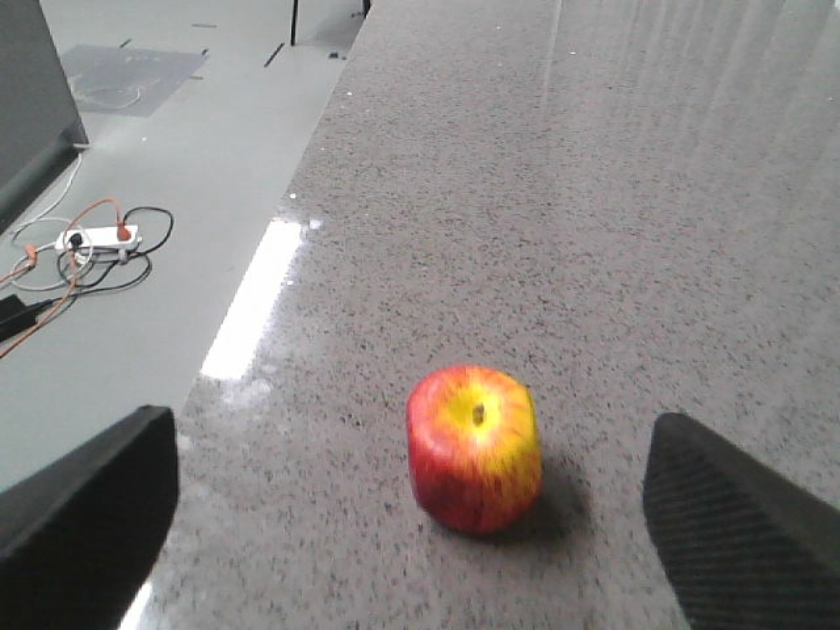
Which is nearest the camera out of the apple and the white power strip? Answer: apple
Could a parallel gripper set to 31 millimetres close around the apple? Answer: No
